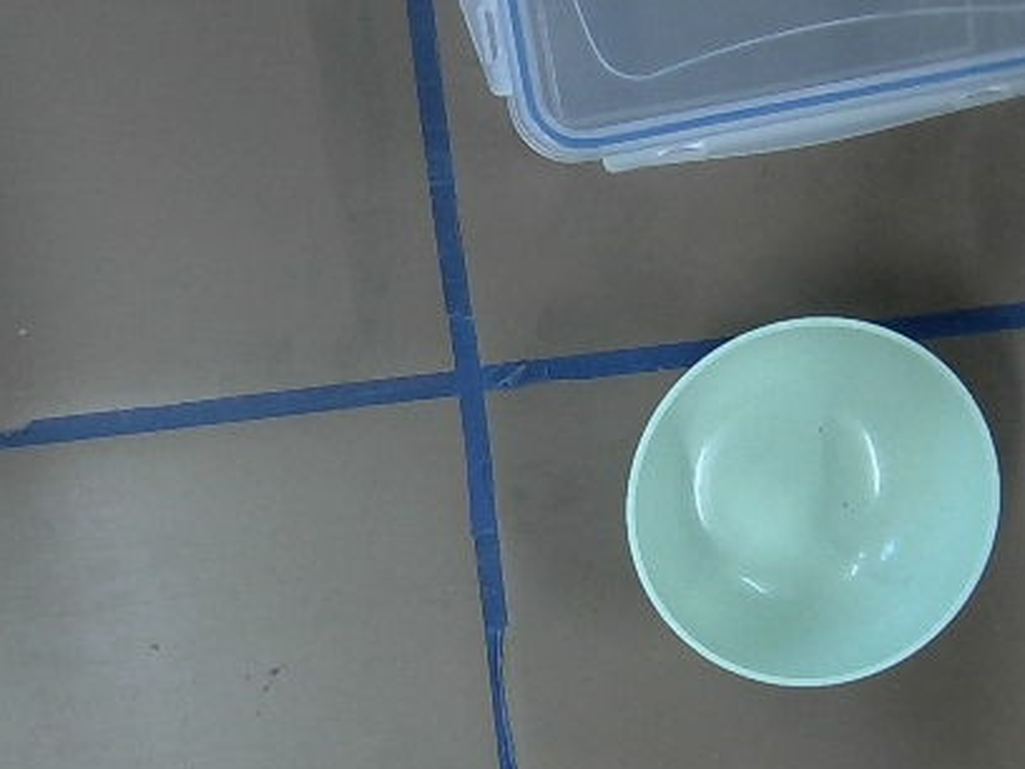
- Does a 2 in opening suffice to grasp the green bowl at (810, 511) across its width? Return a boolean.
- False
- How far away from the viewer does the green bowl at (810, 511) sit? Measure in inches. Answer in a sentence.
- The green bowl at (810, 511) sits 18.7 in from the camera.
